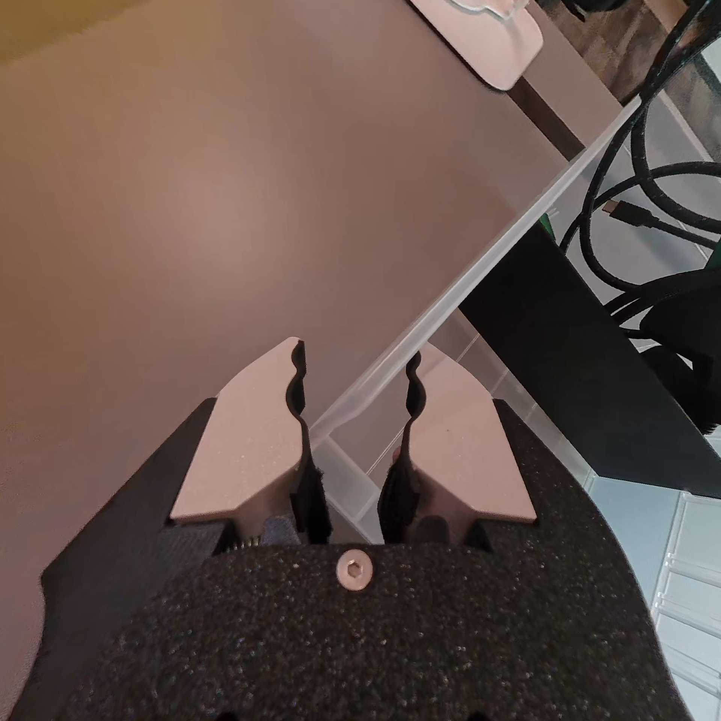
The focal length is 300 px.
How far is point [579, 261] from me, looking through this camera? 28.0cm
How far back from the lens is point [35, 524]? 11.8cm
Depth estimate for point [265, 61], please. 20.6cm
